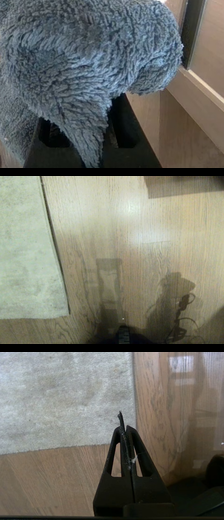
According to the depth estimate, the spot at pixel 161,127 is 630mm from the camera.
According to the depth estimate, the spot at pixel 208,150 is 711mm from the camera.
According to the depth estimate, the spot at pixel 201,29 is 446mm from the camera.
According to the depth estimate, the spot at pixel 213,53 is 430mm from the camera.
